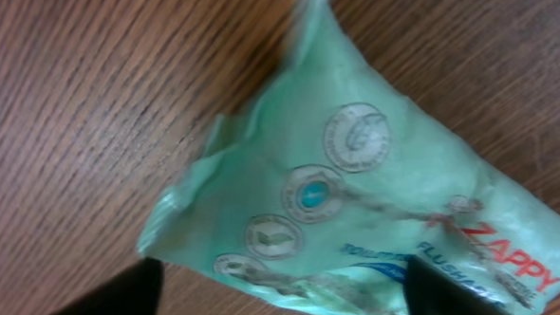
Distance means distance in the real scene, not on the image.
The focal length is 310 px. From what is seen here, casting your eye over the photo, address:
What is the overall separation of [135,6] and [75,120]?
0.042 m

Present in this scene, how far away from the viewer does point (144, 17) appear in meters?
0.085

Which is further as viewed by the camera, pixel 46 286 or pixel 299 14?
pixel 46 286

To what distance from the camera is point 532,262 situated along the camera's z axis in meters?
0.097

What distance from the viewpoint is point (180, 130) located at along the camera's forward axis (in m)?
0.099

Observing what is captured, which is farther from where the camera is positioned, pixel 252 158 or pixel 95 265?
pixel 95 265

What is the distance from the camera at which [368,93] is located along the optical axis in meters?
0.078

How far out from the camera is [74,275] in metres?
0.128

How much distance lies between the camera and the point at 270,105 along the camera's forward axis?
0.267ft

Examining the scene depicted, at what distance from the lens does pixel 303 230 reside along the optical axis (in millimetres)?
89

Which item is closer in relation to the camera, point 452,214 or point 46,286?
point 452,214

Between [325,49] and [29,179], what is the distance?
0.364 feet

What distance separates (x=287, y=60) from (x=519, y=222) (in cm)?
8.6

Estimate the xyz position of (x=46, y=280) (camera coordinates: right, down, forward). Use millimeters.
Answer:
(-98, 52, 130)

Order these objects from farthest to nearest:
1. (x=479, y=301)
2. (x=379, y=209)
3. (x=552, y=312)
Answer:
1. (x=552, y=312)
2. (x=379, y=209)
3. (x=479, y=301)

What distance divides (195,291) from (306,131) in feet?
0.294

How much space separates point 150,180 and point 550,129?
0.129 meters

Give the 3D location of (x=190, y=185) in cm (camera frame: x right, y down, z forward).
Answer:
(-2.9, 0.9, 9.8)

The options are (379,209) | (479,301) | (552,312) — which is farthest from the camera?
(552,312)

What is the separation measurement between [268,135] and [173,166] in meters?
0.041

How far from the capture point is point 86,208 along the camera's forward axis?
0.372 feet

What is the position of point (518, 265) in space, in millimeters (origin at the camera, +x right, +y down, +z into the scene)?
(77, 35, 97)

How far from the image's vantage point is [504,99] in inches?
3.51
